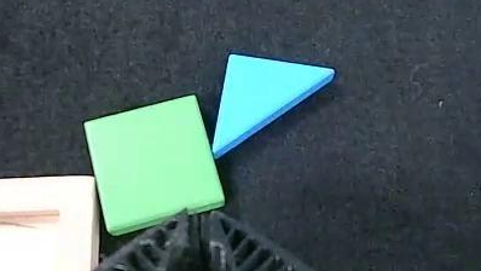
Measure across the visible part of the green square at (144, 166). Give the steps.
Real span ≈ 3.5 cm
Opposite edges: (97, 179), (210, 149)
Span in pixels = √((210 - 97)² + (179 - 149)²) = 117 px
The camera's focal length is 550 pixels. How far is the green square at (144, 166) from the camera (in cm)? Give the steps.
Distance = focal length × real span / span in pixels = 550 × 3.5 / 117 = 16.5 cm
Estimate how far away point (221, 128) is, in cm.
17.0
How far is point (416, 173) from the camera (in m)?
0.174
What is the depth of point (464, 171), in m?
0.175
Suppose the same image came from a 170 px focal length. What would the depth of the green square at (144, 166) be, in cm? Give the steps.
Distance = focal length × real span / span in pixels = 170 × 3.5 / 117 = 5.1 cm
